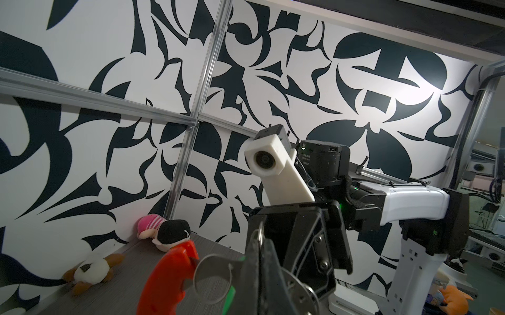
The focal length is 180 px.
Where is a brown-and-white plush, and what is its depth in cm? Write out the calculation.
Pixel: (93, 271)
Edge pixels: (89, 258), (100, 282)
Size in pixels = sqrt((100 - 89)^2 + (282 - 258)^2) = 26 px
Physical size ≈ 6.4 cm
Distance = focal length * physical size / size in pixels = 180 * 6.4 / 26 = 44.3 cm
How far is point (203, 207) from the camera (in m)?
0.794
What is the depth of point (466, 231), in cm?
34.6
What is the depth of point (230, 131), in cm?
76.6
